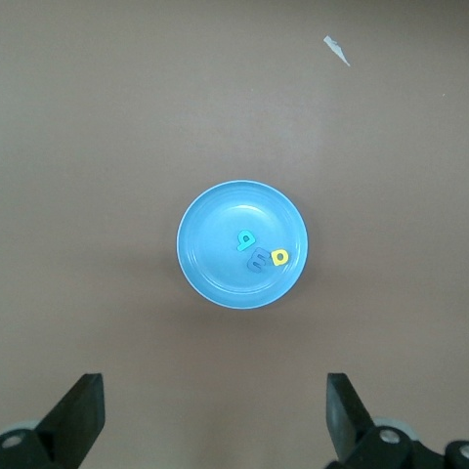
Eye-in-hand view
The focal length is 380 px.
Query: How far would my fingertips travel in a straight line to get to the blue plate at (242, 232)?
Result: It measures 428 mm.
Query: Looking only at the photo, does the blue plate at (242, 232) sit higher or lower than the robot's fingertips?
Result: The blue plate at (242, 232) is higher in the photo.
